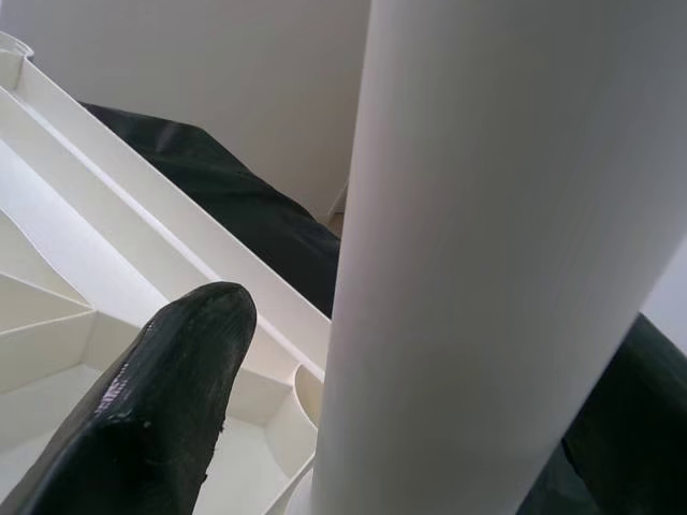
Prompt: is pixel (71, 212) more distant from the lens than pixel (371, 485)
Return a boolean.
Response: true

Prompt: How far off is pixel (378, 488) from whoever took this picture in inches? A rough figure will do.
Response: 3 in

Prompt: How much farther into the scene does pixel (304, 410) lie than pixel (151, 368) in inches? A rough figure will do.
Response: 6 in

